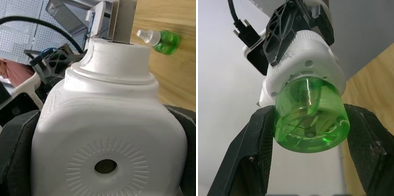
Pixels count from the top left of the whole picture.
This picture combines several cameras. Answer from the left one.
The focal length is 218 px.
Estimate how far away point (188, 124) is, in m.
0.079
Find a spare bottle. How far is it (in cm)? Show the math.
Location: (160, 39)
Edge pixels: (137, 33), (178, 46)
Apparent size = sqrt((178 - 137)^2 + (46 - 33)^2) = 43 px
Real size: about 8.4 cm
Distance from the camera = focal length * real size / apparent size = 218 * 8.4 / 43 = 42.6 cm
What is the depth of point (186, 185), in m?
0.080
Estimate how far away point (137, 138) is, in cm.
7.3
